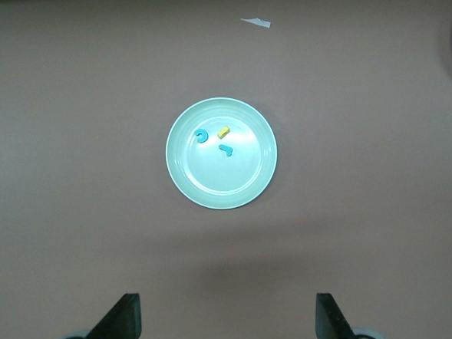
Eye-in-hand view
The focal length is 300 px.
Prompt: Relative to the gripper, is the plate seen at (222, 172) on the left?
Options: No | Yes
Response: Yes

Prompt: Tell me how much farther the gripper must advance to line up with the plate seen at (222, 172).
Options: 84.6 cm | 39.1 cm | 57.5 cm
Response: 39.1 cm

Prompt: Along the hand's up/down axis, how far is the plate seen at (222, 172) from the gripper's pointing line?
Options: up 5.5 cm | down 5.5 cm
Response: up 5.5 cm

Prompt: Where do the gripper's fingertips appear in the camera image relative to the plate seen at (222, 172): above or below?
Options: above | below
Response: below

